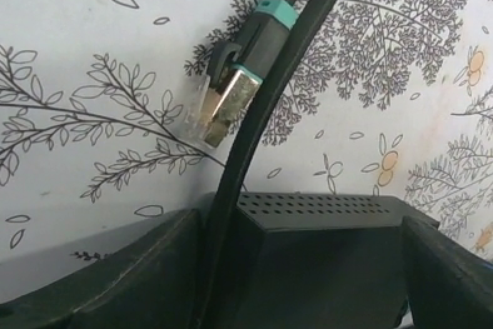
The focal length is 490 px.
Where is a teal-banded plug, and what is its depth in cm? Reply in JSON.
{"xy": [242, 61], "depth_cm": 13.1}
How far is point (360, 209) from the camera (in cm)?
17.5
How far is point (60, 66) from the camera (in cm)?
10.9
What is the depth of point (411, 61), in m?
0.188
